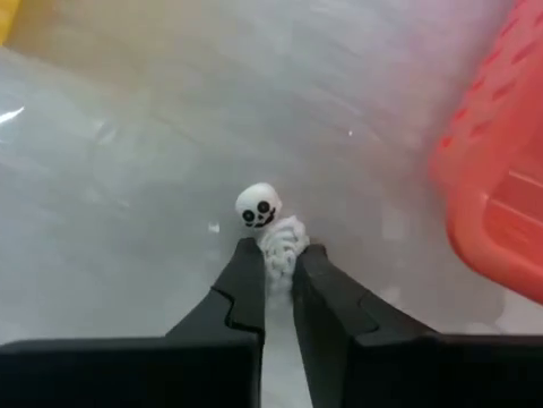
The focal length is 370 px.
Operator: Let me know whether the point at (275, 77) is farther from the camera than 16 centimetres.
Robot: no
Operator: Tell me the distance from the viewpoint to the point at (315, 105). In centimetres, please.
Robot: 10.2 centimetres
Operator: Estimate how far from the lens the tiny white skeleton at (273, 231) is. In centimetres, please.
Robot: 10.7 centimetres
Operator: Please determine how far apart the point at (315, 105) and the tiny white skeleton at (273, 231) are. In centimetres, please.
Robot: 3.7 centimetres
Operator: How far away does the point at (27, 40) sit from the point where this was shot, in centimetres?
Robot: 10.1 centimetres
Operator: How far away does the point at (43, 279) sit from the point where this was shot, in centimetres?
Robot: 11.2 centimetres
